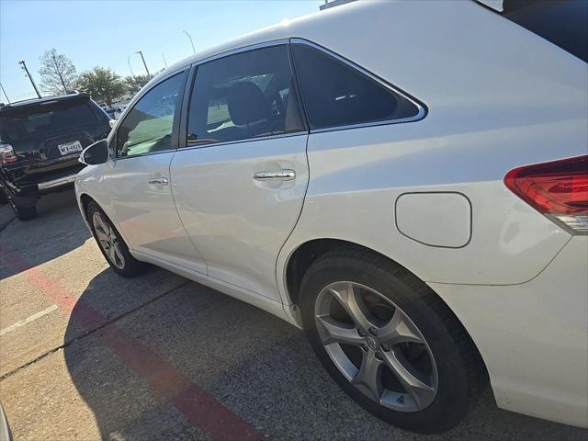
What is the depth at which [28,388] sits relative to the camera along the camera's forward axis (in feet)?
9.53

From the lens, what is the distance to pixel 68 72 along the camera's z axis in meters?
58.6

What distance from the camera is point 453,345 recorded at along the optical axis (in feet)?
5.16

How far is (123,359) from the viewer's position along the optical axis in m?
2.98

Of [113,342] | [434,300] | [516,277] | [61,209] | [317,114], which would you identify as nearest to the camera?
[516,277]

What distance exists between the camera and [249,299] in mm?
2500

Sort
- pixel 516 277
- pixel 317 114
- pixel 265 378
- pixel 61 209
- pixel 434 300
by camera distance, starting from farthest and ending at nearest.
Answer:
1. pixel 61 209
2. pixel 265 378
3. pixel 317 114
4. pixel 434 300
5. pixel 516 277

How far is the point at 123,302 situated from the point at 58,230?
11.8 ft

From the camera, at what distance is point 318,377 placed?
7.97 ft

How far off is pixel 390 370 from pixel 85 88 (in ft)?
223

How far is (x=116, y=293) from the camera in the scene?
402cm

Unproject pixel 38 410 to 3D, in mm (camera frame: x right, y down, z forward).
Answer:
(-1510, 1120, 2672)

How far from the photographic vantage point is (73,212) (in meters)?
7.61

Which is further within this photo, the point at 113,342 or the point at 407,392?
the point at 113,342

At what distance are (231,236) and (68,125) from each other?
6.12 meters

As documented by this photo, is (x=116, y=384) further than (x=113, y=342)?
No

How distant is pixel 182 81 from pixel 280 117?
1.00 metres

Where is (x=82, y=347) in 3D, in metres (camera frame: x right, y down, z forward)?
(-1.51, 0.91, 3.24)

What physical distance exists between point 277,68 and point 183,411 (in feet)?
5.94

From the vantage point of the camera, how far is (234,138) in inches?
90.2

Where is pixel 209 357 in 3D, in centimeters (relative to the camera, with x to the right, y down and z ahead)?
(-53, 85, 280)

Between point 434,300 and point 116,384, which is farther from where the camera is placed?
point 116,384

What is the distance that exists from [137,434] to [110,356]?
89 cm
